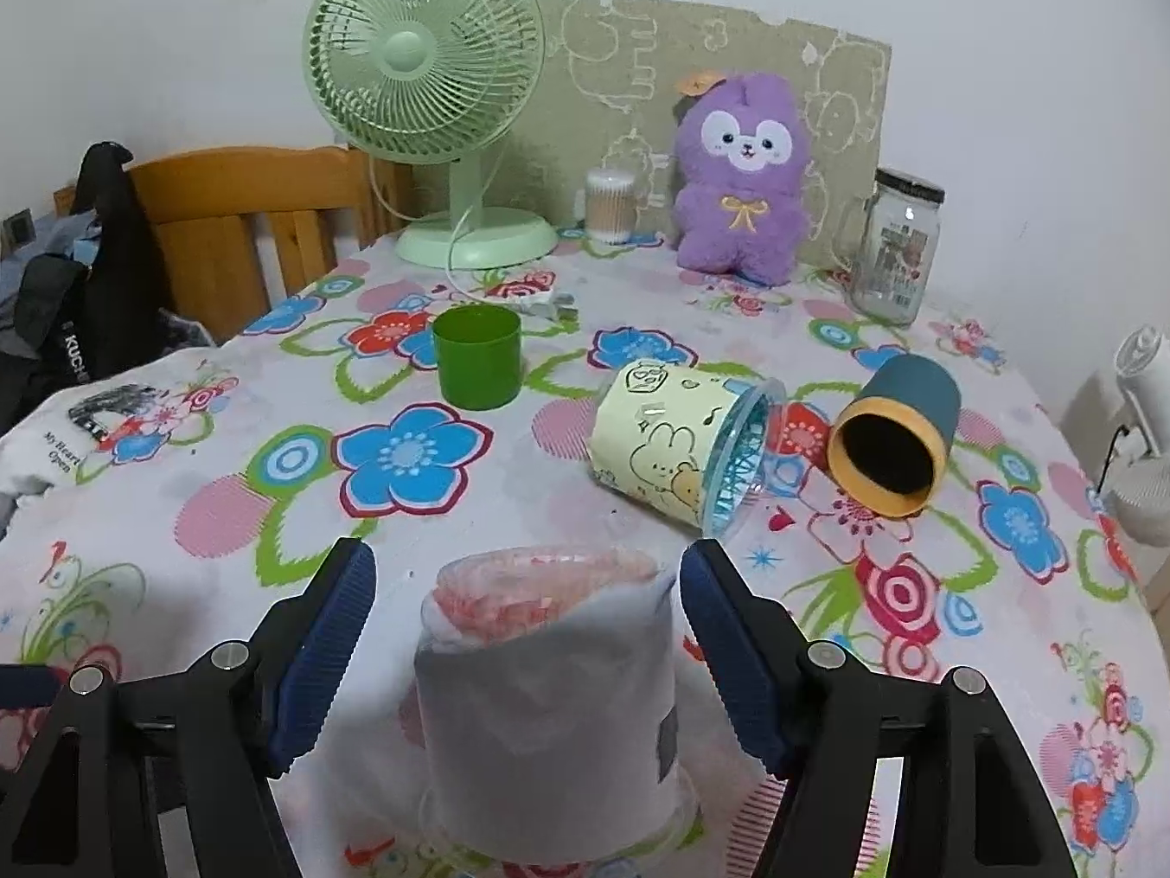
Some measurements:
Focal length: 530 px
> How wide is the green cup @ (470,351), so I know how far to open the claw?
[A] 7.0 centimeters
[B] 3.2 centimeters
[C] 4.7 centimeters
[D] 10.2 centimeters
C
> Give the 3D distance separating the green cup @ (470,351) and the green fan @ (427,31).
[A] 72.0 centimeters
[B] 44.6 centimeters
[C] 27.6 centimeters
C
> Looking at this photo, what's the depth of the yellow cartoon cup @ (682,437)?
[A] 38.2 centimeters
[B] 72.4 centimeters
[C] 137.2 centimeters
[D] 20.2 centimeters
D
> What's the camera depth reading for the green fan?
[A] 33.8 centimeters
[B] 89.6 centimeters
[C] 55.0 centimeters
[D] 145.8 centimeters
A
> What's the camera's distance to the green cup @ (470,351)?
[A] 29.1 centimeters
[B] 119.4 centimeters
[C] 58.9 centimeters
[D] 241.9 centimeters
A
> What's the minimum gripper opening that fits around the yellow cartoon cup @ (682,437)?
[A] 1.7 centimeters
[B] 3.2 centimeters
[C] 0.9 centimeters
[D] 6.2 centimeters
D
